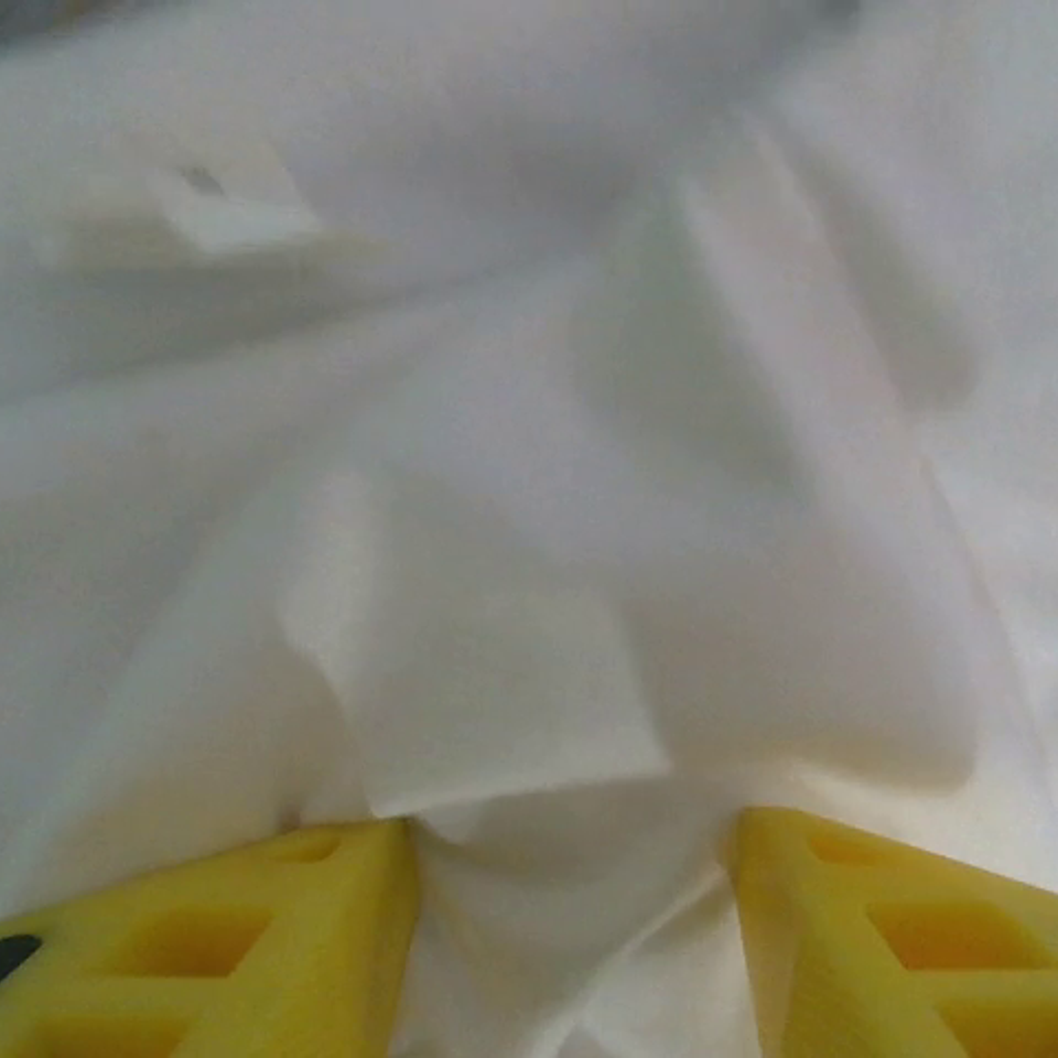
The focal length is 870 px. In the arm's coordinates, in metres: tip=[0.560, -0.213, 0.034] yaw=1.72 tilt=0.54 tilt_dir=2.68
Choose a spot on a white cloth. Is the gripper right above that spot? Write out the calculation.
White cloth: at (534, 534)
Spot straight below the gripper: (569, 855)
Error right in the picture ≈ -0.006 m
Error up in the picture ≈ 0.034 m
Picture right, in the arm's axes = (cos(yaw), sin(yaw)) = (cos(1.72), sin(1.72)) = (-0.149, 0.989)
Picture up, in the arm's axes = (-sin(yaw), cos(yaw)) = (-0.989, -0.149)
Move = error right × picture right + error up × picture up = -0.006 × (-0.149, 0.989) + 0.034 × (-0.989, -0.149) = (-0.033, -0.011) m
New position = tip + move = (0.560, -0.213) + (-0.033, -0.011) = (0.527, -0.224) m
Length of the move = √((-0.033)² + (-0.011)²) = 0.035 m
Lined up (within 0.02 m)? 0.035 ≥ 0.02, so no
